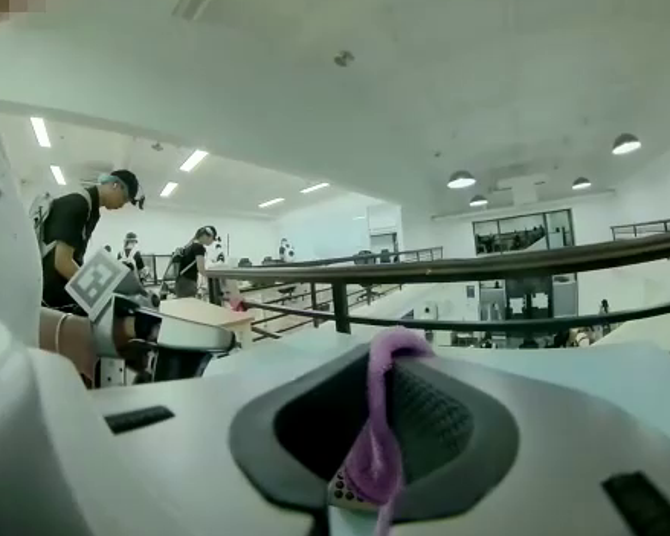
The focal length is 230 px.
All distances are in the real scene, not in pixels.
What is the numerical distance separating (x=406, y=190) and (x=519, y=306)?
5.223 m

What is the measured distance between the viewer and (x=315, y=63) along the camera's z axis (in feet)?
7.601

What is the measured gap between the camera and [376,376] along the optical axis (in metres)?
0.103

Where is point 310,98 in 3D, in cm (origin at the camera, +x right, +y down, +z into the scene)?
(-40.7, -220.8, 255.4)

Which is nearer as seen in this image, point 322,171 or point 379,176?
point 322,171

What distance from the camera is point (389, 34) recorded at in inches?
70.92

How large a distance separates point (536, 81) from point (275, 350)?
14.521 ft

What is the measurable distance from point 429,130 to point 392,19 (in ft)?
7.217

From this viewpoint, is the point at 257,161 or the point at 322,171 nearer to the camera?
the point at 257,161

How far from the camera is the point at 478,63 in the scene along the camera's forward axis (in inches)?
75.51

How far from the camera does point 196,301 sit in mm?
1859

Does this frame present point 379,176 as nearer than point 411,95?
No

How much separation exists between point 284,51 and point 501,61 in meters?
2.948

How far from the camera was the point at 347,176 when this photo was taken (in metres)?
3.445

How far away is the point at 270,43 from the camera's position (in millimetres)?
2014

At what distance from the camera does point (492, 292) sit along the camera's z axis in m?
6.269

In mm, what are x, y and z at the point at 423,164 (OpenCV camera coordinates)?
(1957, -2316, 4516)
